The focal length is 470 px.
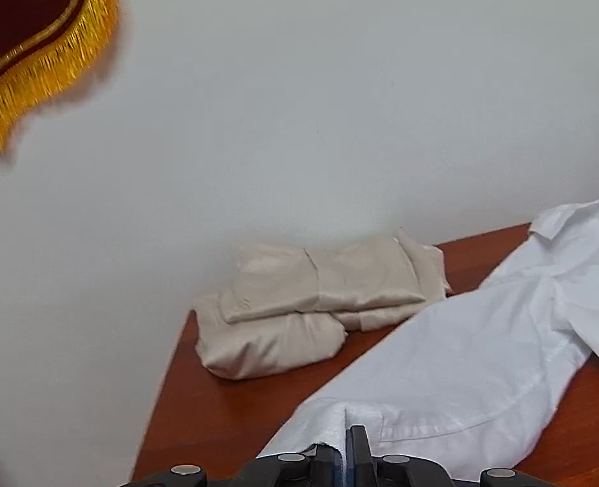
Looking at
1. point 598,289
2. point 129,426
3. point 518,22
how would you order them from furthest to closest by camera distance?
1. point 129,426
2. point 518,22
3. point 598,289

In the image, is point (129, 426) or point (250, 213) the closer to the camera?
point (250, 213)

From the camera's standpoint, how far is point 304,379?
56.8 centimetres

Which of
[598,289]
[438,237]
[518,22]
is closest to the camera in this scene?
[598,289]

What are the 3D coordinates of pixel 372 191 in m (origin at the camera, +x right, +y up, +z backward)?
(0.119, 0.086, -0.794)

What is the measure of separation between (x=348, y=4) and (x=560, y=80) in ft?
1.21

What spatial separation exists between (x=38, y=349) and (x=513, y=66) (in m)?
1.06

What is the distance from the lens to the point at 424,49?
2.311 ft

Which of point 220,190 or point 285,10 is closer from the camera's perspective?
point 285,10

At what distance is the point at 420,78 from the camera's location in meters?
0.72

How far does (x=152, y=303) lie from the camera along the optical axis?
2.883 ft

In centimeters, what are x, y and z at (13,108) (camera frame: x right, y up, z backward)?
(-49.6, 25.1, -71.7)

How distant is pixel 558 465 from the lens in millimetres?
337

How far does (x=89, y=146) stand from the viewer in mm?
773

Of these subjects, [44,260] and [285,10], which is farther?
[44,260]

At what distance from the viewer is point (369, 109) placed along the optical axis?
745mm

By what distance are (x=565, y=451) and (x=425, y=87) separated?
1.880ft

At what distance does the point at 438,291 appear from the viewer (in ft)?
2.06

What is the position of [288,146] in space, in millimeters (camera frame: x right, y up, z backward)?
(-18, 156, -770)

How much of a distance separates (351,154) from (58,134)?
1.659 ft

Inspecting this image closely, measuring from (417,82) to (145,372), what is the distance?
2.445 ft

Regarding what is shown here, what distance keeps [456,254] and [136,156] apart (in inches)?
21.63

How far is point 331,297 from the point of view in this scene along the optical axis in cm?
62.2
